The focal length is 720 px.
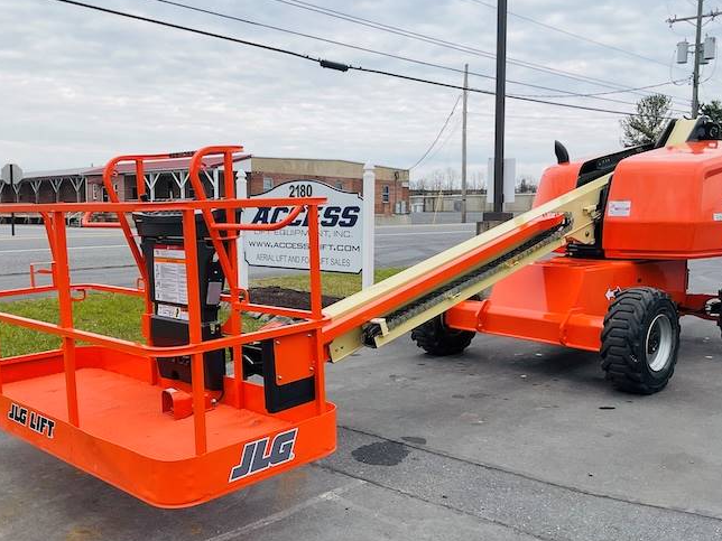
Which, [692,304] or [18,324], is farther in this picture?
[692,304]

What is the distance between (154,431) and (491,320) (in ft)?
13.2

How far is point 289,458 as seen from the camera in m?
3.76

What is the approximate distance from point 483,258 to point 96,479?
3.58 metres

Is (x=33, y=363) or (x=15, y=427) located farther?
(x=33, y=363)

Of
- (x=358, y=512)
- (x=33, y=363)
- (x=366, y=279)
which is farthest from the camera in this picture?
(x=366, y=279)

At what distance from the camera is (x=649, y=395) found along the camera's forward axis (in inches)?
254

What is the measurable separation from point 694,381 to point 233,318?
4779mm

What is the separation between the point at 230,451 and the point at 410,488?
1414 mm

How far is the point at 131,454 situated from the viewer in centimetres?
336

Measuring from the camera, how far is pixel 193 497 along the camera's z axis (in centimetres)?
333

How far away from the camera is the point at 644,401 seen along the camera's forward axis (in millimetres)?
6304

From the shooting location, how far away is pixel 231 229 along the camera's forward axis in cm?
386

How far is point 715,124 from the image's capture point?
26.9 feet

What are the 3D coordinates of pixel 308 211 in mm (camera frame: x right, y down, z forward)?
(-275, -314, 3832)

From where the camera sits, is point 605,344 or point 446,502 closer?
point 446,502

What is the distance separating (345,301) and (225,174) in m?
1.35

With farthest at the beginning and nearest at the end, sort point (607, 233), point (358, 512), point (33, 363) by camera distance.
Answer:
1. point (607, 233)
2. point (33, 363)
3. point (358, 512)

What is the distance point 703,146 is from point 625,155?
81cm

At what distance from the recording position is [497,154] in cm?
1316

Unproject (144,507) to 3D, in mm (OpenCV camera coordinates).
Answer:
(-1248, 1368, 4162)

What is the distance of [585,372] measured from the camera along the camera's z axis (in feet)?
24.1

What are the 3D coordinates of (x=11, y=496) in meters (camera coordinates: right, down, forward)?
(-2.08, 1.35, 4.31)
